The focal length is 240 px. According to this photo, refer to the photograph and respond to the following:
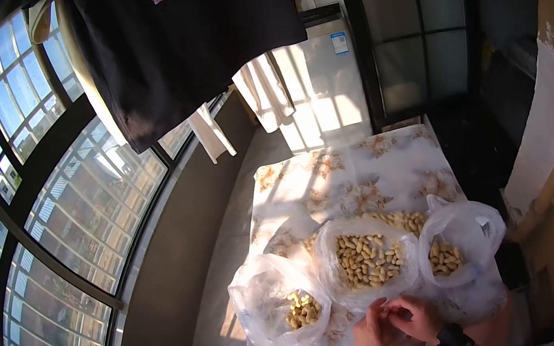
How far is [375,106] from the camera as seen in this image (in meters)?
1.26

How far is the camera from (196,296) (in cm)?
119.7

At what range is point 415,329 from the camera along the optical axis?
0.979 ft

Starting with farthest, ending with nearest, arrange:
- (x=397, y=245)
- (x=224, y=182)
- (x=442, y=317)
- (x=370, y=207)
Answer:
(x=224, y=182) → (x=370, y=207) → (x=397, y=245) → (x=442, y=317)

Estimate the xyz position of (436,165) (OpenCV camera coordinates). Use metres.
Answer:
(0.437, -0.024, 0.556)

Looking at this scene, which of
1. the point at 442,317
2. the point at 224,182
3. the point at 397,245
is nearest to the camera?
the point at 442,317

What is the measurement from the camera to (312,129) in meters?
1.36

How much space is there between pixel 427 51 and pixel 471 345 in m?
1.39

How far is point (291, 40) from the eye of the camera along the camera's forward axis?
0.45 metres

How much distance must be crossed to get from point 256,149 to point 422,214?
164.5 centimetres

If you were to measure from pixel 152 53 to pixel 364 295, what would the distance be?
591 millimetres

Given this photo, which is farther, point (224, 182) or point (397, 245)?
point (224, 182)

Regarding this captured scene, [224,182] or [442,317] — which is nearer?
[442,317]

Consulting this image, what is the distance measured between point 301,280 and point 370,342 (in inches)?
8.17

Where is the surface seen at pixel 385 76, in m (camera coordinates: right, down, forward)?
(0.582, -0.547, 1.151)

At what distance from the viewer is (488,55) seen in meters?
1.05

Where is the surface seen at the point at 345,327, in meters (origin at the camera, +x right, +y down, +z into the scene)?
(0.126, 0.318, 0.400)

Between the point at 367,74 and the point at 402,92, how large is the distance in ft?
0.86

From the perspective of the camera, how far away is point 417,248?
0.38m

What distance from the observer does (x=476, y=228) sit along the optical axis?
1.283 feet

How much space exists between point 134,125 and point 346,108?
108.8cm

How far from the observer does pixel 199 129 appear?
1.04 metres
